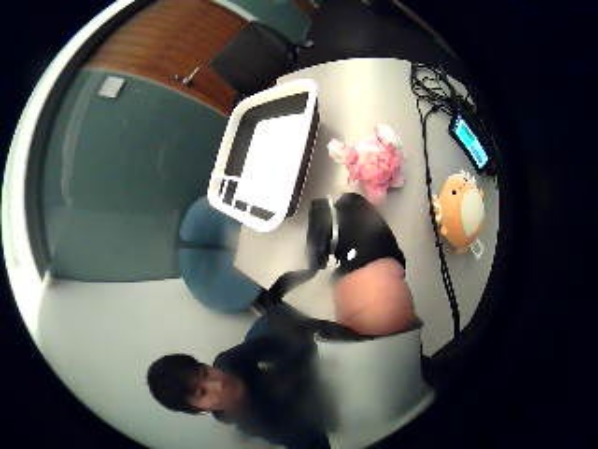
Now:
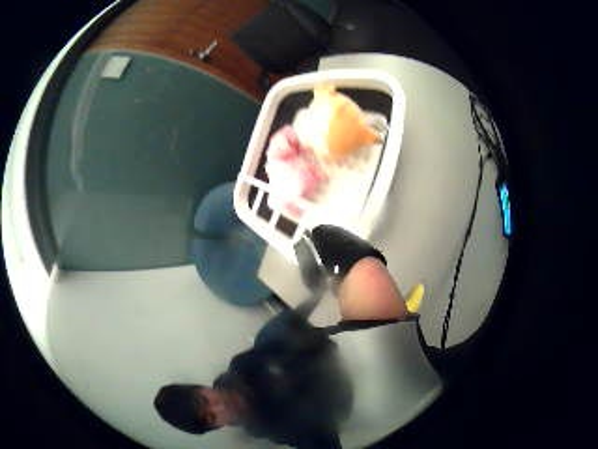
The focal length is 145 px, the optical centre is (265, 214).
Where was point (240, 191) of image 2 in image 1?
[212, 187]
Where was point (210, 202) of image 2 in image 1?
[194, 214]
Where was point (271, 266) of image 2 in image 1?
[244, 252]
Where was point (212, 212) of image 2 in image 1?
[196, 222]
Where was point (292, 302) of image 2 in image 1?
[264, 282]
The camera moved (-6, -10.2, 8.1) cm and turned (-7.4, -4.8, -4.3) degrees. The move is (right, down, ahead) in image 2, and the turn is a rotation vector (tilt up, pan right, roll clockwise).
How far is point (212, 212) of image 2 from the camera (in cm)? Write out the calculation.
Match in image 1: (196, 222)
Lens distortion: small
With the camera's turn undone = (196, 222) rotated by (7.4, 4.8, 4.3) degrees = (210, 199)
Parallax in y = 199 - 212 = -13 px
Pixels from centre = 199 - 214 = -15 px
Depth = (focal length * move down - pixels from centre * move ahead) / parallax = (145 * (-10.2) - (-15) * 8.1) / (-13) = (-1479 - (-121.5)) / (-13) = -1357.5 / (-13) = 104.4 cm
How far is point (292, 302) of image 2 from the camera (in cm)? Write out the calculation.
Match in image 1: (264, 282)
Lens distortion: too large to triangulate
Depth by eye ~ 39.7 cm
